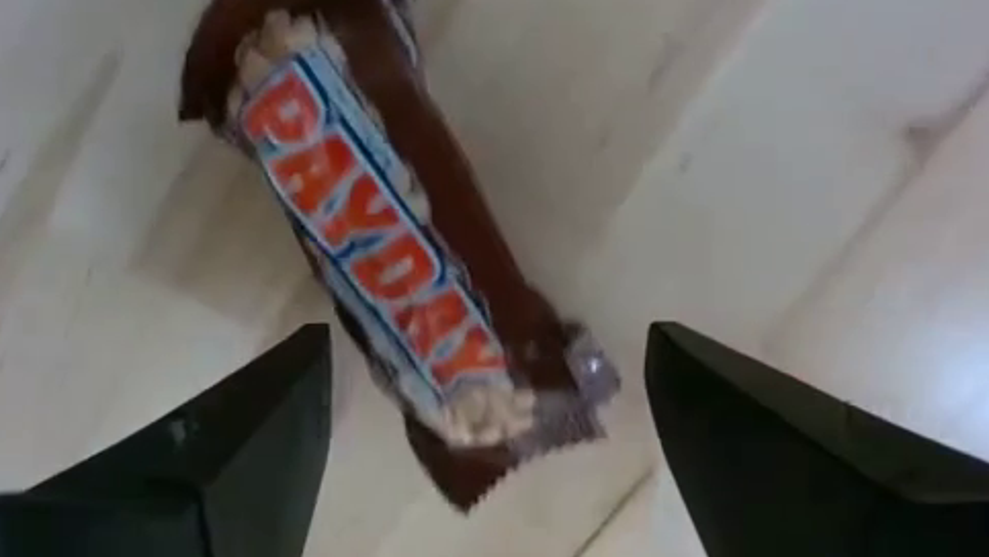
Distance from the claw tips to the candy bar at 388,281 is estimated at 25 millimeters.
